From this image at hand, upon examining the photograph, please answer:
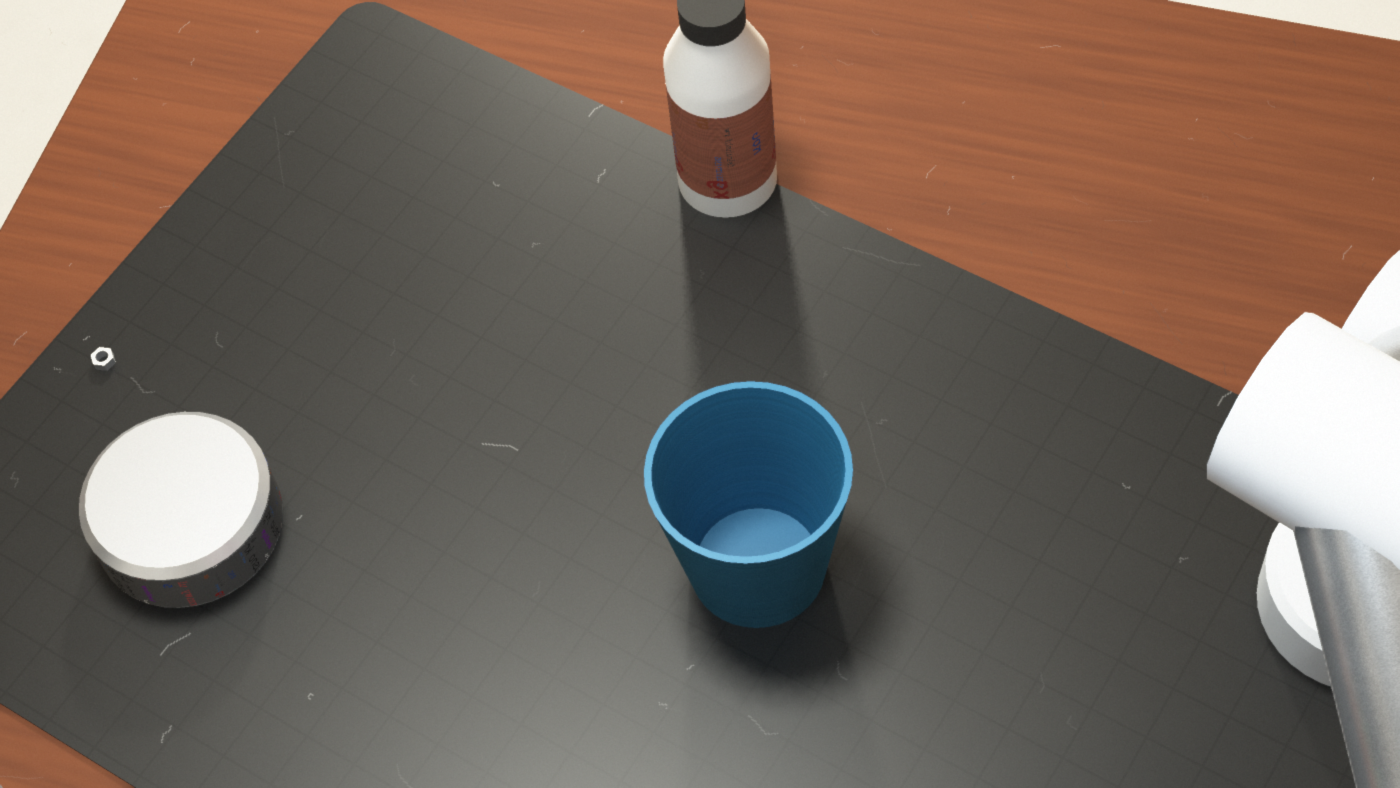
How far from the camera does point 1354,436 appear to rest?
0.705 metres

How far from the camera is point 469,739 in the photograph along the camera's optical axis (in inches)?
38.39

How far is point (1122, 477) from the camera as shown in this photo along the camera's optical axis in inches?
40.15

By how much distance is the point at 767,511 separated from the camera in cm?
101.8

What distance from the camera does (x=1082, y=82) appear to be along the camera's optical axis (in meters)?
1.140

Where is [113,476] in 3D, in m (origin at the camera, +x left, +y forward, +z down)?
(0.259, 1.015, 0.036)

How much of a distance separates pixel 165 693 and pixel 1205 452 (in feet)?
1.542

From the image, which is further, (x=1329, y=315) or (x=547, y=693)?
(x=1329, y=315)

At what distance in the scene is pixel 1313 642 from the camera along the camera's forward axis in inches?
36.92

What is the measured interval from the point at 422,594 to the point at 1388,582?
0.454 metres

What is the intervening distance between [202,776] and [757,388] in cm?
28.8

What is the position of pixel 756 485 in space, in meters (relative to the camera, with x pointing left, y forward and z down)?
(-0.025, 1.007, 0.040)

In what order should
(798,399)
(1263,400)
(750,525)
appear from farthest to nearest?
1. (750,525)
2. (798,399)
3. (1263,400)

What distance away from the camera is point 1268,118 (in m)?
1.120

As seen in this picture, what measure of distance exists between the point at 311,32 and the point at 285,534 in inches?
11.68

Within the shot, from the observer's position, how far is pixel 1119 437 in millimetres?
1031
